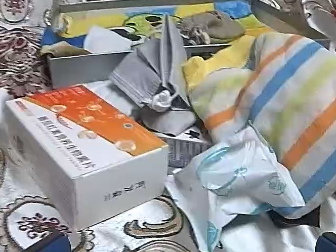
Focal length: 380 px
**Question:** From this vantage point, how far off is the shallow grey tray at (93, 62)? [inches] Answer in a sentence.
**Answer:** Seen from the camera, the shallow grey tray at (93, 62) lies at a depth of 15.1 in.

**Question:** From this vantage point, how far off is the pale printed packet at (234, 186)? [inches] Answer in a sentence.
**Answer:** Seen from the camera, the pale printed packet at (234, 186) lies at a depth of 9.6 in.

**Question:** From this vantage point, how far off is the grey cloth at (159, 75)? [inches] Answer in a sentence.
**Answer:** Seen from the camera, the grey cloth at (159, 75) lies at a depth of 12.4 in.

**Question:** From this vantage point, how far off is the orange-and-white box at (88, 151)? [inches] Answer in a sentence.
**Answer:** Seen from the camera, the orange-and-white box at (88, 151) lies at a depth of 9.5 in.

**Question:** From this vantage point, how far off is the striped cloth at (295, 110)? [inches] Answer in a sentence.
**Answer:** Seen from the camera, the striped cloth at (295, 110) lies at a depth of 10.3 in.

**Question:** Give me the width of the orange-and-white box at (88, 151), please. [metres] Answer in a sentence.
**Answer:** The width across the orange-and-white box at (88, 151) works out to 0.083 m.

